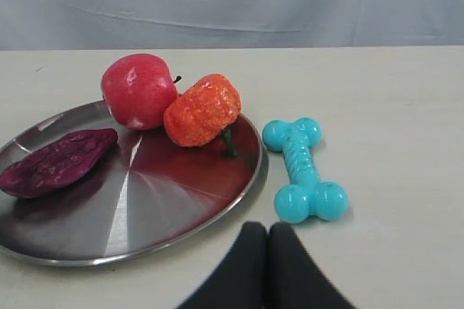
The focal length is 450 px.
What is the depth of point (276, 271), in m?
0.092
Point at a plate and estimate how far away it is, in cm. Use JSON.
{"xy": [104, 225], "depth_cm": 38.0}
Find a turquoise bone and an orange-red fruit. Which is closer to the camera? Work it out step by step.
Turquoise bone: at (302, 169), depth: about 38.9 cm
Orange-red fruit: at (202, 110), depth: about 43.6 cm
Depths: 38.9 < 43.6
Closer: turquoise bone
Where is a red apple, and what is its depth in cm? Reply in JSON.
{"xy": [138, 91], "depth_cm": 46.0}
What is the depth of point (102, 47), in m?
1.075
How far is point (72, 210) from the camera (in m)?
0.399
